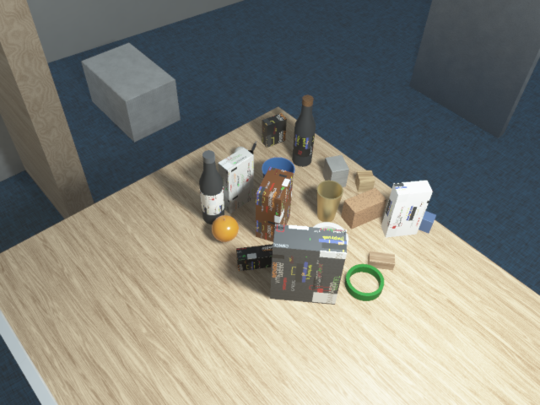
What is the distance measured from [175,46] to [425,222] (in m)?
2.80

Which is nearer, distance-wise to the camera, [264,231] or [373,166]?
[264,231]

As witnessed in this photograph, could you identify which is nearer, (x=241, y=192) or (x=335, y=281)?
(x=335, y=281)

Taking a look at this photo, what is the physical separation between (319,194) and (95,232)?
60.1 centimetres

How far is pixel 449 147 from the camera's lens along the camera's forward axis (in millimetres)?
3073

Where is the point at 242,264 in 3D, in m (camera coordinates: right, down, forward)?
(-0.068, 0.154, 1.303)

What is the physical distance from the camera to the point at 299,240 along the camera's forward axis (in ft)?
3.70

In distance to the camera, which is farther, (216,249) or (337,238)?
(216,249)

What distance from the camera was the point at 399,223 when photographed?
1368 mm

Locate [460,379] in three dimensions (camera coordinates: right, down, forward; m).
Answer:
(0.417, 0.387, 1.148)

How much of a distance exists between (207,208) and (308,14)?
3098 millimetres

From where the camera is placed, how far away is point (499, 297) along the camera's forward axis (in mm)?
1292

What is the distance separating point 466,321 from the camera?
4.080 feet

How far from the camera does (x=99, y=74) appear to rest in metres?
2.96

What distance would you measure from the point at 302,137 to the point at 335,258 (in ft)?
1.58

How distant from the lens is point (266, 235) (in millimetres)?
1377

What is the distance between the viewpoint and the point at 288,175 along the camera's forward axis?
4.301 ft
